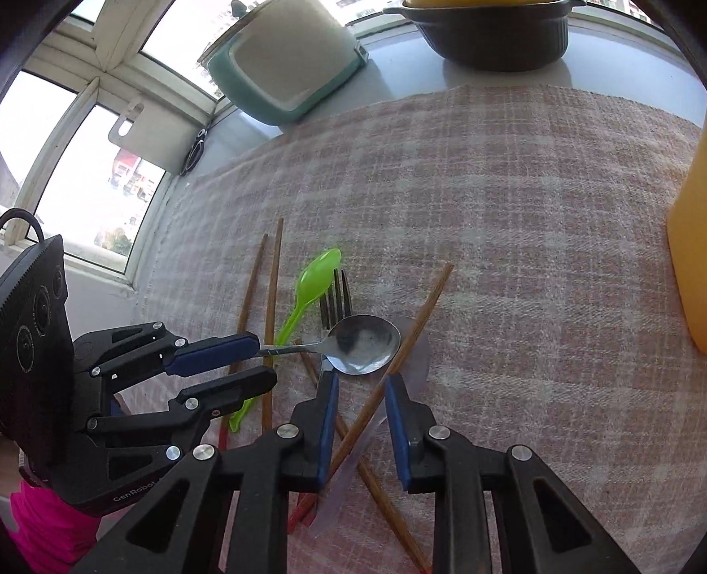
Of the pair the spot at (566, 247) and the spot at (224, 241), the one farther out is the spot at (224, 241).
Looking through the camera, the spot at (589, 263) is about 4.1 in away.
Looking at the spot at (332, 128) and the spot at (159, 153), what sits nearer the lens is the spot at (332, 128).
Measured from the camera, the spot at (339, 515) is 5.2 in away.
